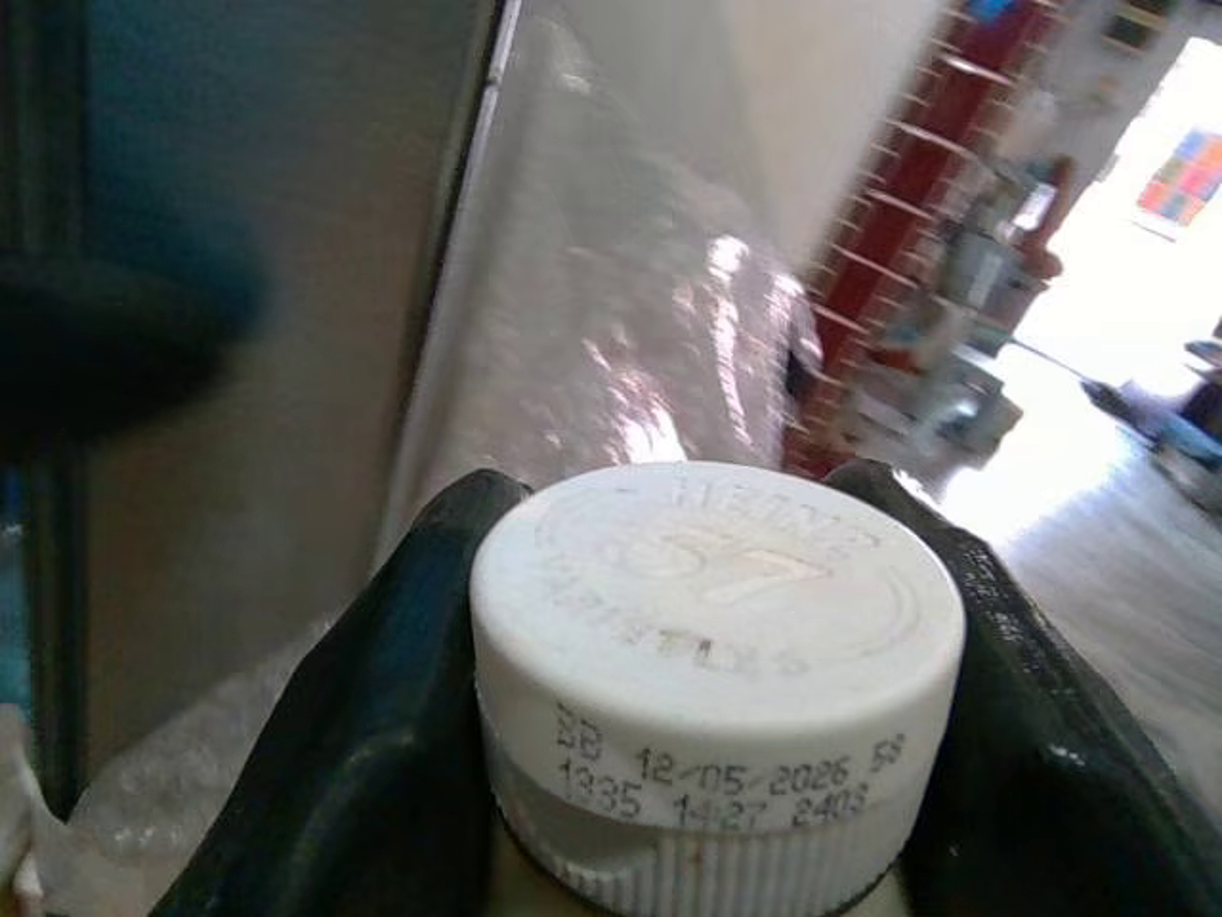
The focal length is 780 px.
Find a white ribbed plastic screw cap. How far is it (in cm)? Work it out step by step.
Location: (718, 648)
Edges: (478, 689), (951, 689)
Size in pixels = 951 − 478 = 473 px
Actual size ≈ 3.5 cm
Distance = focal length × actual size / size in pixels = 780 × 3.5 / 473 = 5.8 cm
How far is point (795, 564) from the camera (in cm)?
6.5
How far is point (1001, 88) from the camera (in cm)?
54.5
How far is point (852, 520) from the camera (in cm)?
7.2
